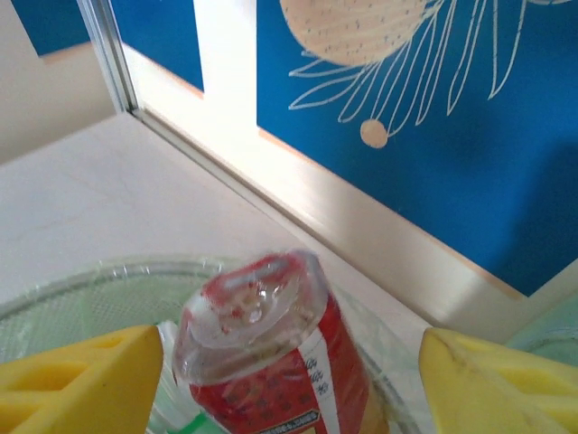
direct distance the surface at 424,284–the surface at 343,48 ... 32 cm.
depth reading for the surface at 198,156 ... 69 cm.
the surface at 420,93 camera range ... 34 cm.
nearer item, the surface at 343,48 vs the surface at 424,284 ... The surface at 343,48.
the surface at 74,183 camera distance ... 62 cm.
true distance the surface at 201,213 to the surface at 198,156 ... 15 cm.
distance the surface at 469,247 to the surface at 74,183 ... 62 cm.
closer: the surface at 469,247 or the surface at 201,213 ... The surface at 469,247.
